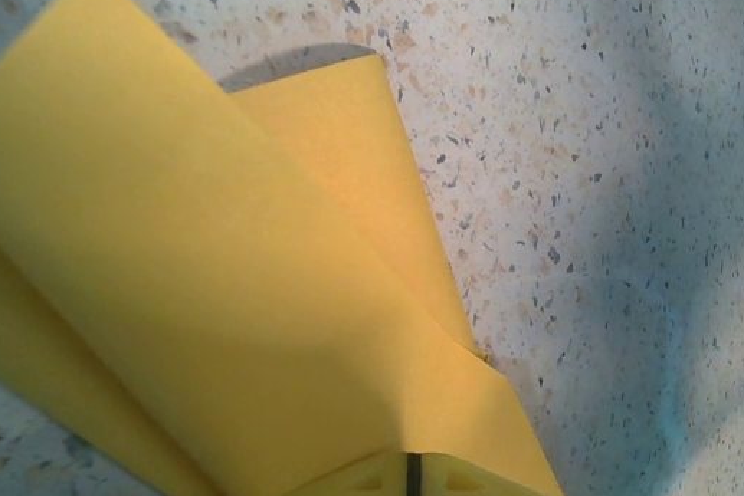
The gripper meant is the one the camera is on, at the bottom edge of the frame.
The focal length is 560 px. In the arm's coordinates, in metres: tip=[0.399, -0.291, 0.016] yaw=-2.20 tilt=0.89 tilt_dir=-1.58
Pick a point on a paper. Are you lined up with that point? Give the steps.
Paper: at (236, 294)
Going straight down, the gripper lands at: (393, 474)
Error right in the picture: about -0.031 m
Error up in the picture: about 0.032 m
Picture right, in the arm's axes = (cos(yaw), sin(yaw)) = (cos(-2.20), sin(-2.20)) = (-0.589, -0.808)
Picture up, in the arm's axes = (-sin(yaw), cos(yaw)) = (0.808, -0.589)
Move = error right * picture right + error up * picture up = -0.031 * (-0.589, -0.808) + 0.032 * (0.808, -0.589) = (0.044, 0.006) m
New position = tip + move = (0.399, -0.291) + (0.044, 0.006) = (0.443, -0.285) m
Length of the move = sqrt(0.044^2 + 0.006^2) = 0.044 m
Lined up (within 0.02 m)? 0.044 >= 0.02, so no
